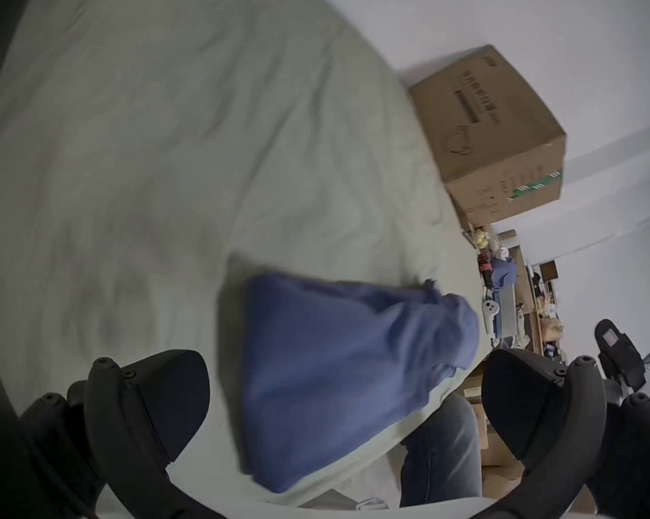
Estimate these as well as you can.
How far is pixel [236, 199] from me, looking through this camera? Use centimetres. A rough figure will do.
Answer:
18 centimetres
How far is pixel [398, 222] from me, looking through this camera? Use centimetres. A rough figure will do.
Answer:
38 centimetres
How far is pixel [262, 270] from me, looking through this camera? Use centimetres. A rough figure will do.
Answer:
18 centimetres
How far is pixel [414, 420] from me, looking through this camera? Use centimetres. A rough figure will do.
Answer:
29 centimetres
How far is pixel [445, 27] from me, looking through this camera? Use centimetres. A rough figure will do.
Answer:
64 centimetres
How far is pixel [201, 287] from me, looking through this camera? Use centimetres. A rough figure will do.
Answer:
15 centimetres
